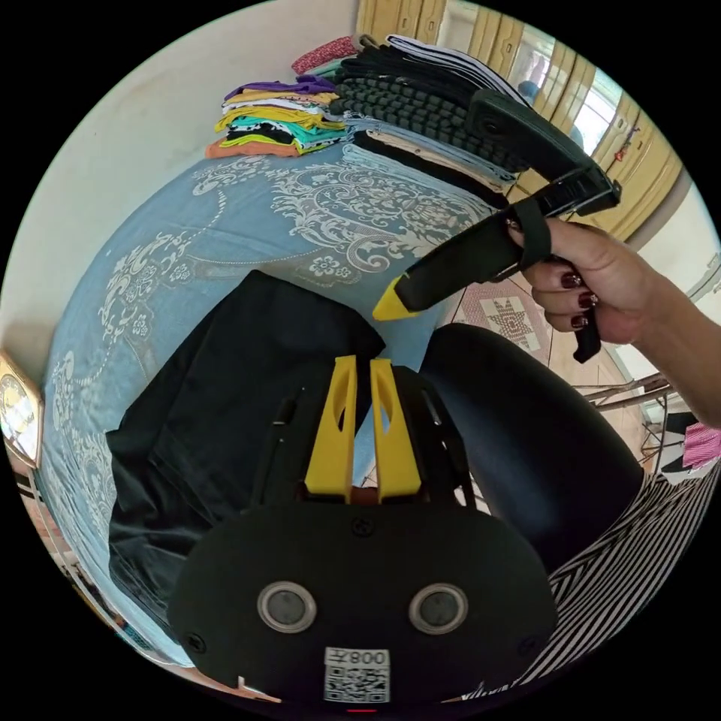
The distance from the camera to the spot at pixel x=243, y=235 is 27.5 cm.
Going straight from the spot at pixel x=327, y=307 to the spot at pixel x=224, y=303 covers 14.2 cm.
Judging by eye, the spot at pixel x=333, y=279 is 25.6 cm from the camera.
